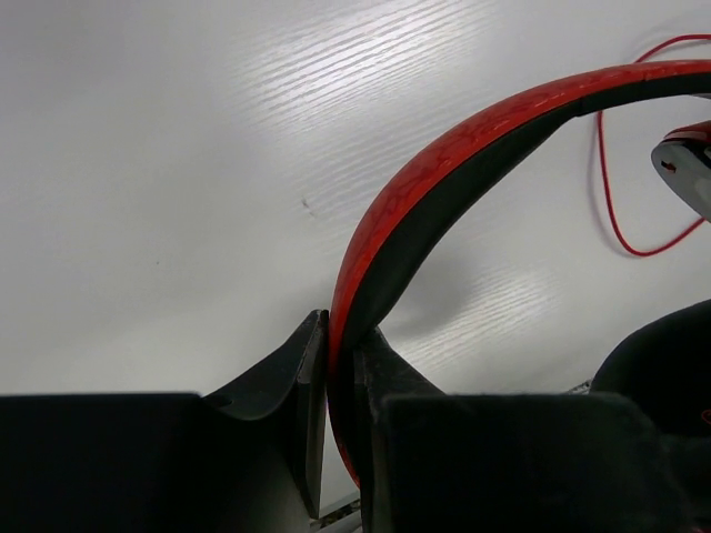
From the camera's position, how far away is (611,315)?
30.7 cm

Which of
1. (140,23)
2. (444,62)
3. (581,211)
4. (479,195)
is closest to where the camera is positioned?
(479,195)

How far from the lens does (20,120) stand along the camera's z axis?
237 mm

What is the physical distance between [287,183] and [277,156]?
0.017 m

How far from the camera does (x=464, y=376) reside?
0.969 feet

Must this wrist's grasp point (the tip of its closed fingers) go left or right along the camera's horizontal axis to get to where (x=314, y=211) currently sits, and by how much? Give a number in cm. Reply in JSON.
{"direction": "left", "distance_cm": 2.1}

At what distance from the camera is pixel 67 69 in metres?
0.238

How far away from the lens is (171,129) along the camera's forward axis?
25.0 centimetres

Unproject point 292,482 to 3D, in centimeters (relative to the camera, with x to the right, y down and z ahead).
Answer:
(-1.0, 3.2, 6.6)

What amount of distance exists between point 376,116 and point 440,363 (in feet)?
0.543

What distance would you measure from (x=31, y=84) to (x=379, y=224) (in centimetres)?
24.3

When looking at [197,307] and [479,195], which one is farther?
[197,307]

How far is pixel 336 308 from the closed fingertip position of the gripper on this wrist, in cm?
3.9

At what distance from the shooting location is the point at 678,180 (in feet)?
0.424

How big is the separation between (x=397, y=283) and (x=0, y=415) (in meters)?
0.084

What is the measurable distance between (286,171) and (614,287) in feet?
0.787

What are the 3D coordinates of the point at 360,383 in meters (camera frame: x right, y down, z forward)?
(0.000, 0.022, 0.085)

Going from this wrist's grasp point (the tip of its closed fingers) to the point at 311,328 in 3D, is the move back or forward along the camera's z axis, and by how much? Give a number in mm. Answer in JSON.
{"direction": "back", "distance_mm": 27}

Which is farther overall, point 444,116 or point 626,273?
point 626,273

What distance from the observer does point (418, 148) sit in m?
0.273

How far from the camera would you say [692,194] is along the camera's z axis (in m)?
0.128

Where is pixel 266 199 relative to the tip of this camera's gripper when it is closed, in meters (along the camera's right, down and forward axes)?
(-0.050, -0.061, 0.113)

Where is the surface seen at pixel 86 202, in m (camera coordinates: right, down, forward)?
(-0.156, -0.040, 0.247)

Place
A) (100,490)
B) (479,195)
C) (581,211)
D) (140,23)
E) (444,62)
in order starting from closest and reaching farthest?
(100,490) < (479,195) < (140,23) < (444,62) < (581,211)

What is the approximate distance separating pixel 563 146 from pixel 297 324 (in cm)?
21.2

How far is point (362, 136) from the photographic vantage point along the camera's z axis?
0.876 ft

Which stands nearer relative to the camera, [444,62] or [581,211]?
[444,62]
